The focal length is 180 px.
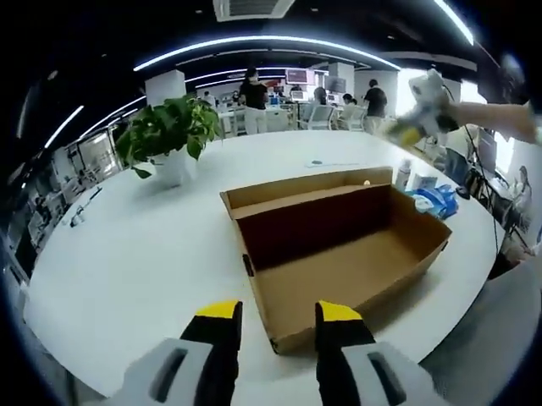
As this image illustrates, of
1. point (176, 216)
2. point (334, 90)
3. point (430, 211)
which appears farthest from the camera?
point (334, 90)

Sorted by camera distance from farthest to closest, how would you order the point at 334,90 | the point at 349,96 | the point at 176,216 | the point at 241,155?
the point at 334,90, the point at 349,96, the point at 241,155, the point at 176,216

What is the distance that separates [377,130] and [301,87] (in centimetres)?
174.4

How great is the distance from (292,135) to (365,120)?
278.0 centimetres

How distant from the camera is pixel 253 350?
0.560ft

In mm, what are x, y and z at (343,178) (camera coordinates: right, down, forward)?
(164, -110, 427)

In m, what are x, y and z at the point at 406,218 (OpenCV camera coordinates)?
(0.232, -0.005, 0.265)

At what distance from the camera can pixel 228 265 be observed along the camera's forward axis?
0.275 meters

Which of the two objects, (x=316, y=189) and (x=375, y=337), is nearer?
(x=375, y=337)

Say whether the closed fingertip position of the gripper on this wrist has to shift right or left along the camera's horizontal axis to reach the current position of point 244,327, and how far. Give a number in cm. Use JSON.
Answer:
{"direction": "left", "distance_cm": 4.2}

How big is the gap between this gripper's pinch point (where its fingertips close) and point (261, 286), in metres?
0.124

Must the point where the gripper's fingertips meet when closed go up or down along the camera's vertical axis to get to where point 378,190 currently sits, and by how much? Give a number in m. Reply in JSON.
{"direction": "up", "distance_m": 0.105}

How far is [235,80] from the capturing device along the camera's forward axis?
14.942 feet

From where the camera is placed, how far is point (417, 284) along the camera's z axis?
0.701ft

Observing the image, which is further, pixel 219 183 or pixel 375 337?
pixel 219 183

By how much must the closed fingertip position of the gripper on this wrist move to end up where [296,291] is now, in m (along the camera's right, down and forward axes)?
(0.026, 0.046, 0.107)

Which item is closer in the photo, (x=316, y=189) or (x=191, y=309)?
(x=191, y=309)

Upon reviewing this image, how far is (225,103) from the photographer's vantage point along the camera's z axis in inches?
173.66

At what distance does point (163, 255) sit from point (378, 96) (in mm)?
3661

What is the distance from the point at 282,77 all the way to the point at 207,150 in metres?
5.934

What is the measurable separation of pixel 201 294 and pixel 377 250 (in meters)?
0.295

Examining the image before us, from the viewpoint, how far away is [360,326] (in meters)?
0.072

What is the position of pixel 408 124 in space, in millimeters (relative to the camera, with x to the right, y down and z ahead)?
(252, -189, 241)

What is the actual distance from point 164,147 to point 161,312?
409mm

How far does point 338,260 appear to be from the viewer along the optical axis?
0.877ft

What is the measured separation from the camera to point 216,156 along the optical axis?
0.714m

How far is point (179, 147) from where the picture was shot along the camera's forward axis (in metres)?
0.427
